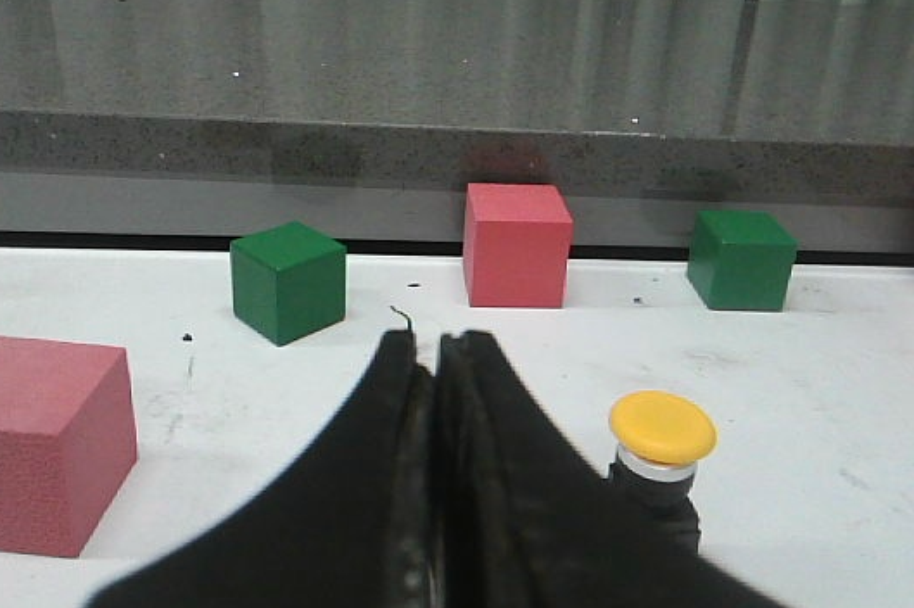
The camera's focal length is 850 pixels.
Prompt: If you cut the photo vertically between the green cube at [285, 268] and the yellow-capped button at [662, 427], would the yellow-capped button at [662, 427] be on the left-hand piece?
Response: no

Prompt: Measured horizontally, which is nearer the right border of the photo: the green cube at [285, 268] or the pink cube at [21, 444]?
Response: the green cube

Prompt: If a list named the yellow-capped button at [662, 427] as the compact one and the pink cube at [21, 444] as the bulky one, would the list contain an error?
Response: no

Prompt: Taking x as the pixel column, increasing rightward, which object would argmax over x return: the pink cube at [21, 444] or the yellow-capped button at [662, 427]?
Response: the yellow-capped button

Prompt: Discarding the one that sits higher in the picture, which of the green cube at [285, 268] or the yellow-capped button at [662, 427] is kept?
Response: the yellow-capped button

Prompt: Along a one-metre shelf, which could you line up fewer of, end to end: the yellow-capped button at [662, 427] or the pink cube at [21, 444]?
Response: the pink cube

